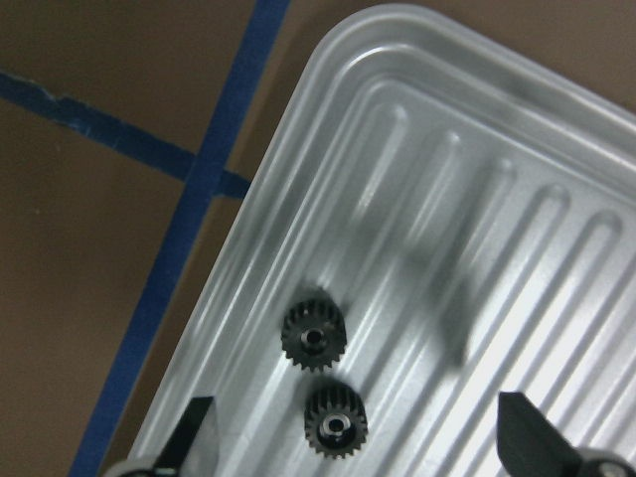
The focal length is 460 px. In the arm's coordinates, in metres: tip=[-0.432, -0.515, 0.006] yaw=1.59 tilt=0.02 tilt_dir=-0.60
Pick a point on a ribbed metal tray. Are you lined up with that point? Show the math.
Ribbed metal tray: pixel (442, 184)
Where the gripper would land: (355, 408)
Gap right in the picture ≈ 0.029 m
Gap up in the picture ≈ 0.076 m
Picture right, in the arm's axes = (cos(yaw), sin(yaw)) = (cos(1.59), sin(1.59)) = (-0.019, 1.000)
Picture up, in the arm's axes = (-sin(yaw), cos(yaw)) = (-1.000, -0.019)
Move = gap right · picture right + gap up · picture up = 0.029 · (-0.019, 1.000) + 0.076 · (-1.000, -0.019) = (-0.077, 0.028) m
New position = tip + move = (-0.432, -0.515) + (-0.077, 0.028) = (-0.509, -0.487) m
Length of the move = √((-0.077)² + 0.028²) = 0.082 m
Lined up (within 0.02 m)? 0.082 ≥ 0.02, so no
